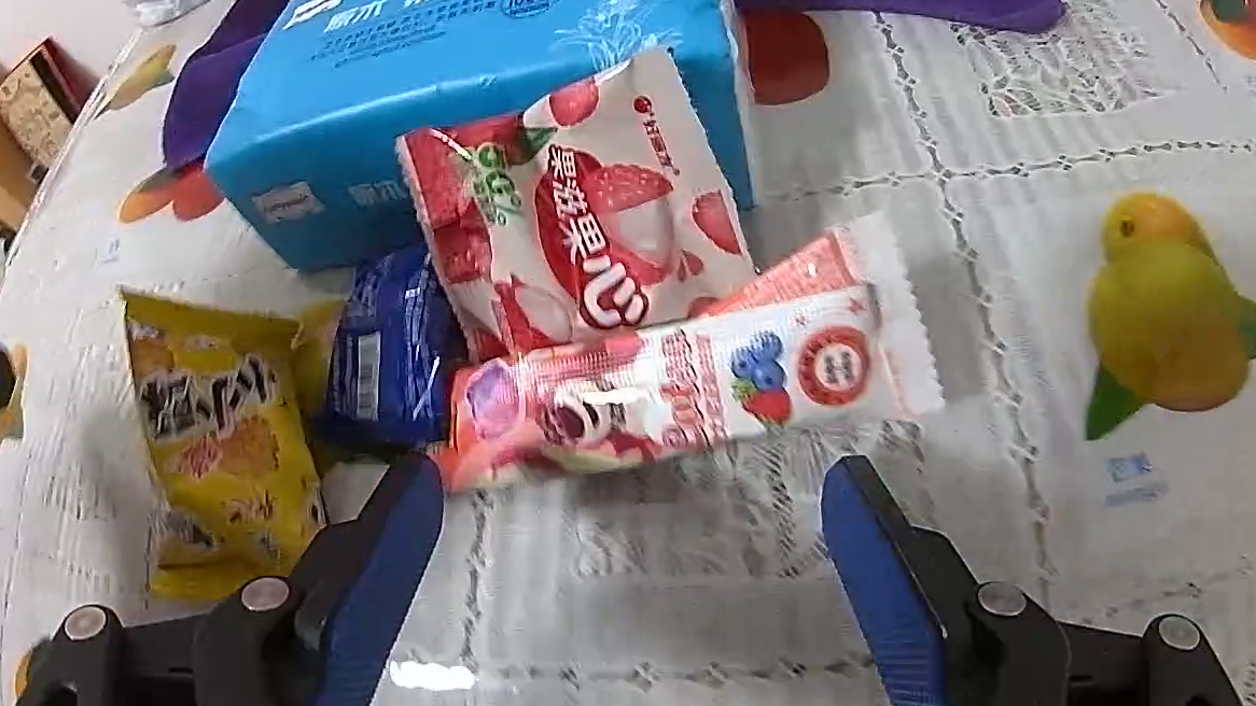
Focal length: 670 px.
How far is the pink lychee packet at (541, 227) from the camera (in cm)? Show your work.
Real size ≈ 6.9 cm
Edges: (433, 265), (719, 165)
Size in pixels = sqrt((719 - 433)^2 + (265 - 165)^2) = 303 px
Distance = focal length * real size / size in pixels = 670 * 6.9 / 303 = 15.3 cm
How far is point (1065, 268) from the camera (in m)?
0.141
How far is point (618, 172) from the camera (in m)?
0.143
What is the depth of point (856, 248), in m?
0.115
